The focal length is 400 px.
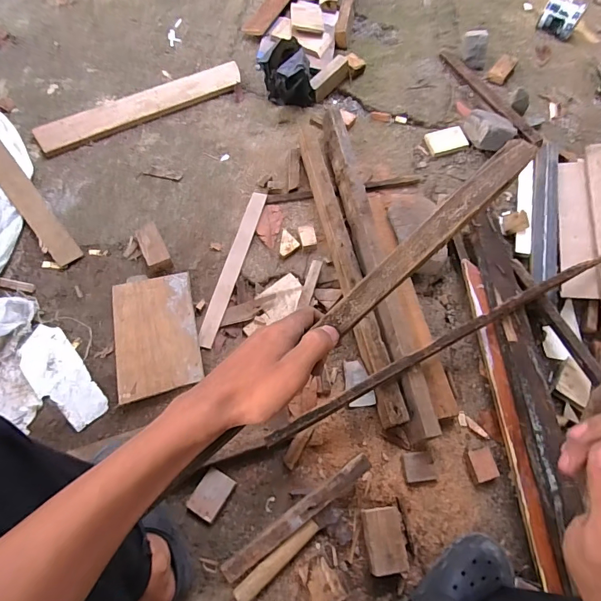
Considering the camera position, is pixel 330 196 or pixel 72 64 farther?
pixel 72 64

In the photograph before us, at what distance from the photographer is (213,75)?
1232mm

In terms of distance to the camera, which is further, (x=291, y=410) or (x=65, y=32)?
(x=65, y=32)

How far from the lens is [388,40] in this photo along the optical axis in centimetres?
139.9

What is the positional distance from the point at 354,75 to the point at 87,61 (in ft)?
2.807

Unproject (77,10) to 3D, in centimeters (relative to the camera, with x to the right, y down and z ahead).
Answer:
(-77.8, -101.2, 138.1)

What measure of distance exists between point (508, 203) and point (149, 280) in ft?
3.160

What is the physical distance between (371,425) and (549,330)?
477 millimetres

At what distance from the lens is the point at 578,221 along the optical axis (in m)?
0.989

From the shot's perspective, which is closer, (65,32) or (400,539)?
(400,539)

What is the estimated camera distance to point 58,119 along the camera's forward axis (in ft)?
3.692

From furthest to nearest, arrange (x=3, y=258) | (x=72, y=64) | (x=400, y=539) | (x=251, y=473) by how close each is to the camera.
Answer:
1. (x=72, y=64)
2. (x=3, y=258)
3. (x=251, y=473)
4. (x=400, y=539)

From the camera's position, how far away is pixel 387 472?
76.7 centimetres

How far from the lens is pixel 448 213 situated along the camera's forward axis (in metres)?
0.294

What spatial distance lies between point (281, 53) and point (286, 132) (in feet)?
0.720

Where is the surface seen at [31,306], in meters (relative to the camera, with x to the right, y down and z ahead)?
(-0.576, 0.012, 0.848)

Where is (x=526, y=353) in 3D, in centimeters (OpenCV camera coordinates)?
(46.6, 10.9, 81.3)

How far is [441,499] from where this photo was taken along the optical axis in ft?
2.467

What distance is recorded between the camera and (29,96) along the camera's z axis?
3.839 ft

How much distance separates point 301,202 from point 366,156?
0.275 m

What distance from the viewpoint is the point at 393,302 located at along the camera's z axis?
0.841 metres

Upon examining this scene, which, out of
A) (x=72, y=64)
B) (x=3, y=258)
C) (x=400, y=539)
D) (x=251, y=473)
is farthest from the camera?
(x=72, y=64)

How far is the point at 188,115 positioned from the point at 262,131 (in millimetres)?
227
